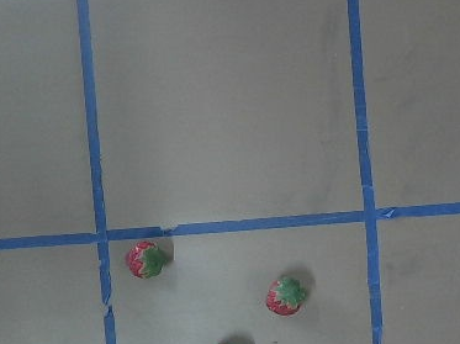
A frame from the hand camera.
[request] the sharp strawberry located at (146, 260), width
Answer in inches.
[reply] 1.2 in.
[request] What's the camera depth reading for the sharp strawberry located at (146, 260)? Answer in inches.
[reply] 19.5 in.
